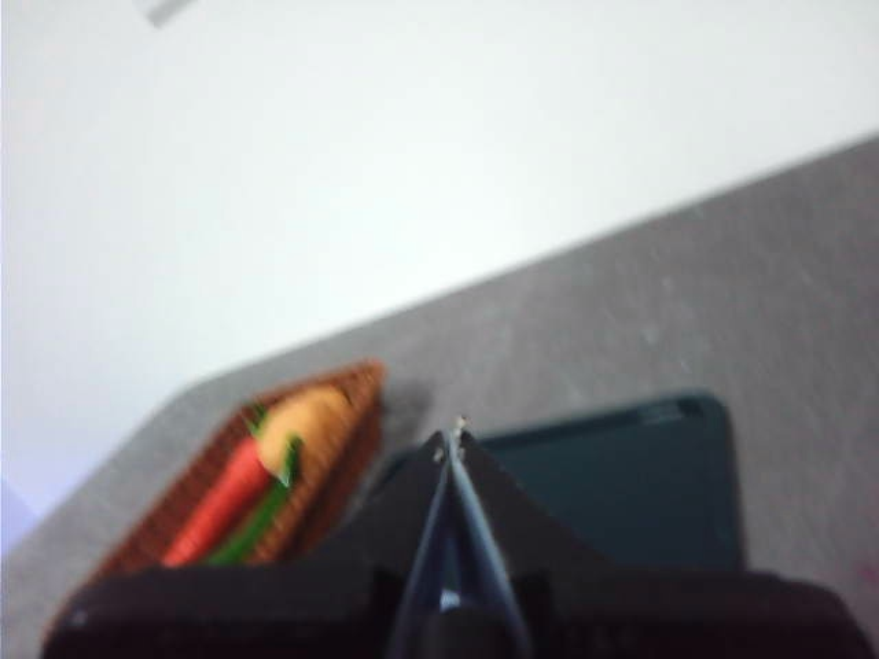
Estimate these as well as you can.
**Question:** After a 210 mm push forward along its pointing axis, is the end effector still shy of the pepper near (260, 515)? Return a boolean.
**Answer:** true

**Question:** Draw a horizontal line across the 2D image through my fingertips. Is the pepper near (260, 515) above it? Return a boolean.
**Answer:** false

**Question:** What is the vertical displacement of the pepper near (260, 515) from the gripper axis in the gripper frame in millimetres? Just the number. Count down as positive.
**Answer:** 253

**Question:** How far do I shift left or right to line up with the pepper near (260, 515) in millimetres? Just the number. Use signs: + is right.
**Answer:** -154

